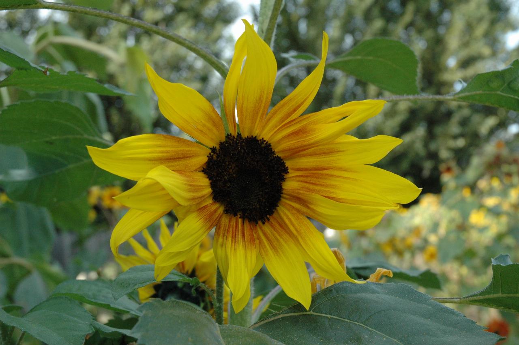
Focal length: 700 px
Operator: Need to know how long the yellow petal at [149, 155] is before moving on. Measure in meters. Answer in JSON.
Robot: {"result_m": 0.050}
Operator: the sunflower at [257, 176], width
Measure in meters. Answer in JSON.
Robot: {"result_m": 0.148}
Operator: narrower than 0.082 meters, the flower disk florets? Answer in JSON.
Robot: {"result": true}
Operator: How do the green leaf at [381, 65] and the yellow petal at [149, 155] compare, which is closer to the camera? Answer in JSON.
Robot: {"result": "yellow petal"}
